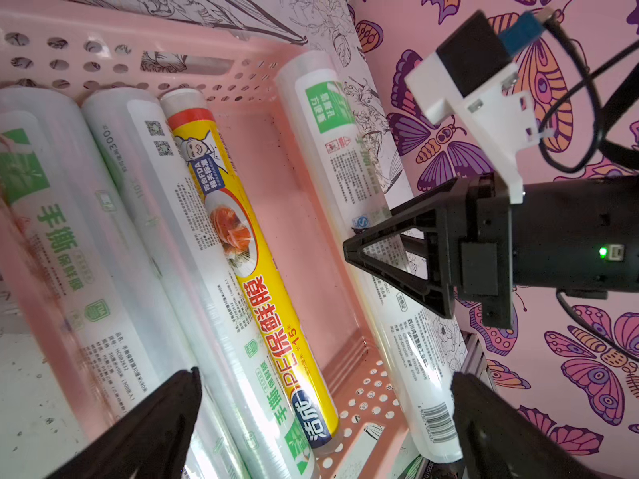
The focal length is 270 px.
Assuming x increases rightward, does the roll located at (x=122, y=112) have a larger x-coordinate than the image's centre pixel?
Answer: no
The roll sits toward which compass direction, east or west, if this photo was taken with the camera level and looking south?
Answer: east
